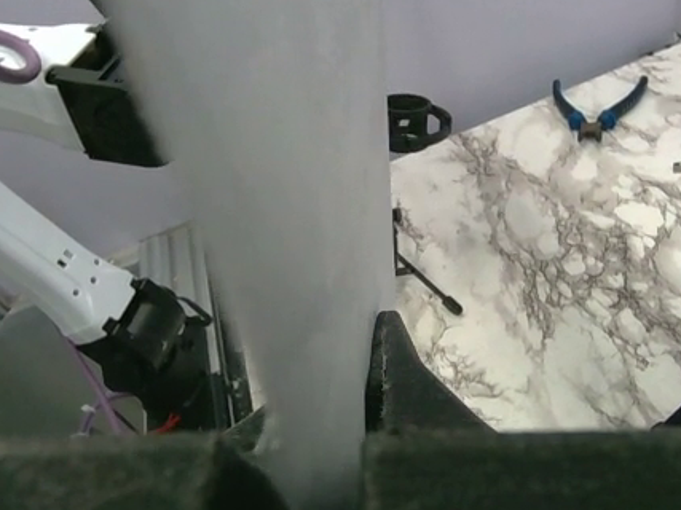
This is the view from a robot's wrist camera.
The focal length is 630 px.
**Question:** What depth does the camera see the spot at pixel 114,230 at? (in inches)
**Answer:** Roughly 34.7 in

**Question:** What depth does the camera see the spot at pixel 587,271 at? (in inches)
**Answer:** Roughly 24.4 in

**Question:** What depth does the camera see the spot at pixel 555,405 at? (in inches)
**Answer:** Roughly 21.1 in

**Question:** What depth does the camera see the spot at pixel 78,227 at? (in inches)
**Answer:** Roughly 34.0 in

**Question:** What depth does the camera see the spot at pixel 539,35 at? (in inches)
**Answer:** Roughly 32.5 in

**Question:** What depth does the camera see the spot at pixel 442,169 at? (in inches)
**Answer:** Roughly 31.7 in

